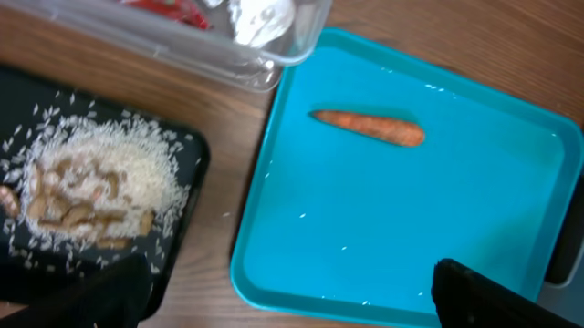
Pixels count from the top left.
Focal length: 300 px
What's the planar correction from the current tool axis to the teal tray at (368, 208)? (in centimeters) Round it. 9 to the right, then 12 down
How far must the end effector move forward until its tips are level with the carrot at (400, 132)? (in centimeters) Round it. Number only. 22
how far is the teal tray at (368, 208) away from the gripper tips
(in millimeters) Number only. 260
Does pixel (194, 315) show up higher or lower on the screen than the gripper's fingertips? Lower
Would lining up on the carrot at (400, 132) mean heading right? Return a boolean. True
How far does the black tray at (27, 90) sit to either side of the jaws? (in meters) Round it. 0.23 to the left
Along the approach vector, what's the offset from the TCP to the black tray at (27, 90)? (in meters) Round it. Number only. 0.18
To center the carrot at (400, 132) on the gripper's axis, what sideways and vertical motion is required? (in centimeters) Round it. 11 to the right, then 3 down
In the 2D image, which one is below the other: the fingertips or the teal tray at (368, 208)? The fingertips
